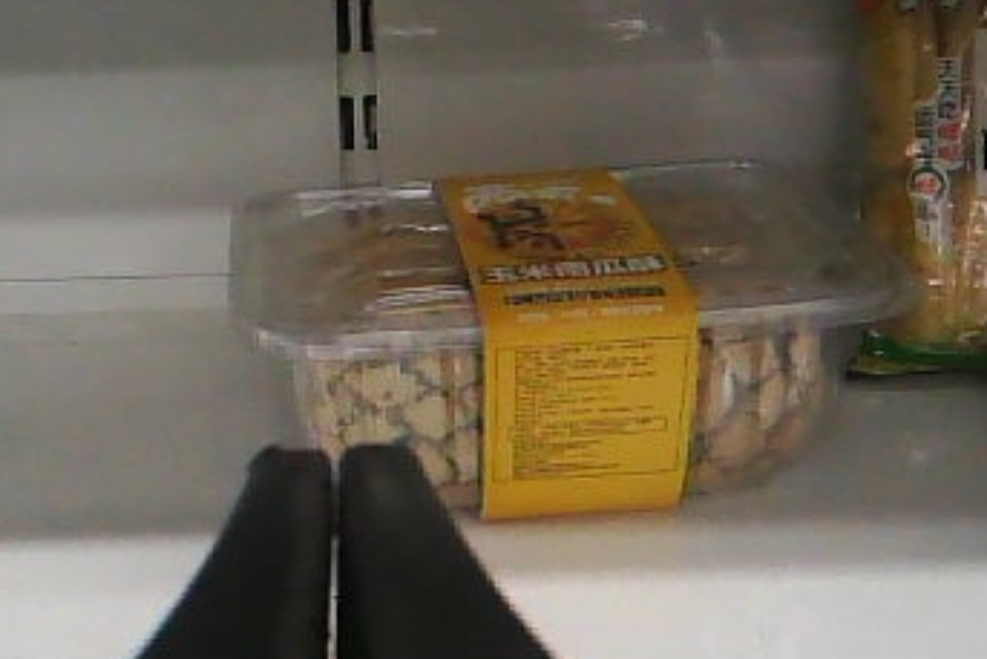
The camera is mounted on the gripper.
- Tell me the width of the yellow label located at (582, 297) in the real world. [cm] Round it. Just the number.
= 7
- In this picture, how far from the camera is the yellow label located at (582, 297) in cm? Round it. Just the number.
= 49
